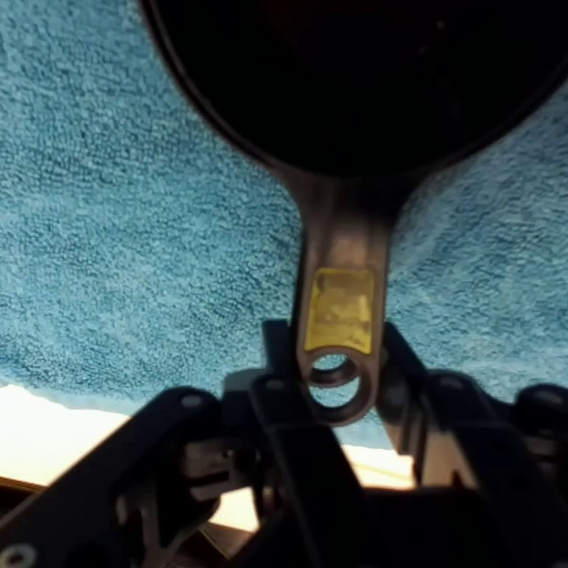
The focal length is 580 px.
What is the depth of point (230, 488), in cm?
12.3
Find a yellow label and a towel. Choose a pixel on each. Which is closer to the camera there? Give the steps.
Yellow label: pixel (339, 314), depth ≈ 14.6 cm
Towel: pixel (122, 229), depth ≈ 19.3 cm
Compare the depths: 14.6 < 19.3
Answer: yellow label
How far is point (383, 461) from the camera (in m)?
0.277
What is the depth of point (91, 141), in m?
0.172
